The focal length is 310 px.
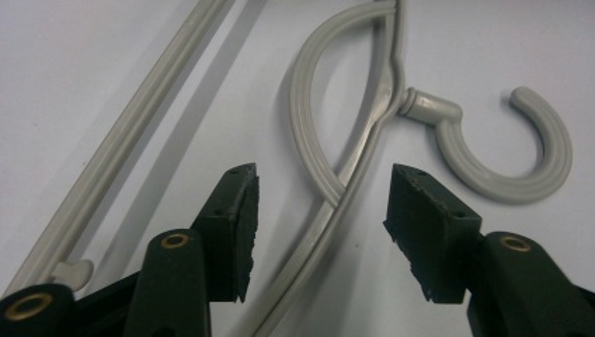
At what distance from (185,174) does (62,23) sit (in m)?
0.128

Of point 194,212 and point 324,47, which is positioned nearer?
point 194,212

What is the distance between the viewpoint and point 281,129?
0.152 m

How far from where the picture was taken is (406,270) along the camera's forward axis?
4.98 inches

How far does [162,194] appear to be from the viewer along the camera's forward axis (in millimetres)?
137

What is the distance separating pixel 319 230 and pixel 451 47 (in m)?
0.134

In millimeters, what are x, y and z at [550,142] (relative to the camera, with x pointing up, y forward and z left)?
(13, 151, -126)

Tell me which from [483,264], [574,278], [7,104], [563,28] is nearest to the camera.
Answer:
[483,264]

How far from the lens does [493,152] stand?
15.0 centimetres

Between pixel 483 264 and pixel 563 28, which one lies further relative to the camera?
pixel 563 28

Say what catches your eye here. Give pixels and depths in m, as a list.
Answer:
- hook (493, 174): 0.143 m

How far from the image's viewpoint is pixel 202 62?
0.167 meters

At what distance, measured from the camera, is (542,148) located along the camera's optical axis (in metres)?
0.151

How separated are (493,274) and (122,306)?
75 millimetres

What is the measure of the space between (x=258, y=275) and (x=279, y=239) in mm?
17

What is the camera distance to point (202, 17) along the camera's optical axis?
0.595ft

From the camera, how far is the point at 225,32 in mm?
176

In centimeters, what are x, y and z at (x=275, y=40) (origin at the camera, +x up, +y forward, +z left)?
(7.4, 17.5, 1.3)
